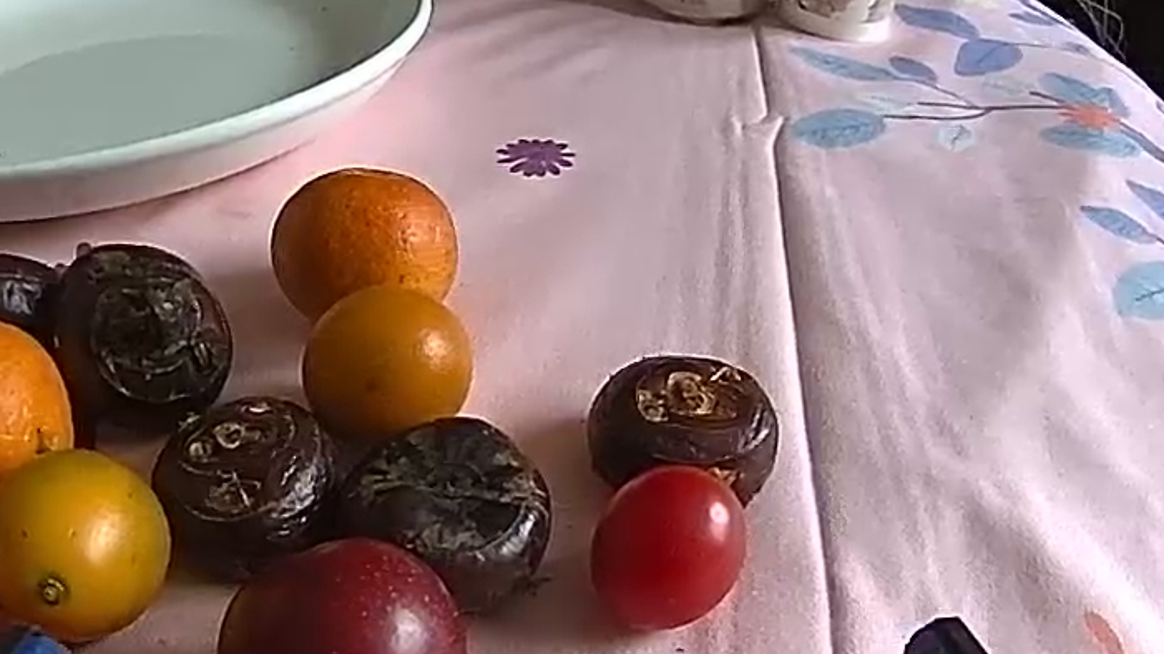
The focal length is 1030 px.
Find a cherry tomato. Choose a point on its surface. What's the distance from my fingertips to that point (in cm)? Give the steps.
Where the fingertips would meet: at (499, 627), depth ~ 12.9 cm
Cherry tomato: at (671, 543), depth ~ 18.1 cm
Forward = object depth - fingertip depth = 18.1 - 12.9 = 5.2 cm
Right of the fingertips ~ 3.2 cm
Down from the fingertips ~ -0.1 cm
Total distance = sqrt(forward**2 + right**2 + down**2) = sqrt(5.2**2 + 3.2**2 + (-0.1)**2) = 6.1 cm
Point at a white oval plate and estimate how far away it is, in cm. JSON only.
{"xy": [136, 63], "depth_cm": 40.3}
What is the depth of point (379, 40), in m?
0.38
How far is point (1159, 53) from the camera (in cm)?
113.9
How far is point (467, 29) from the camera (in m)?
0.43
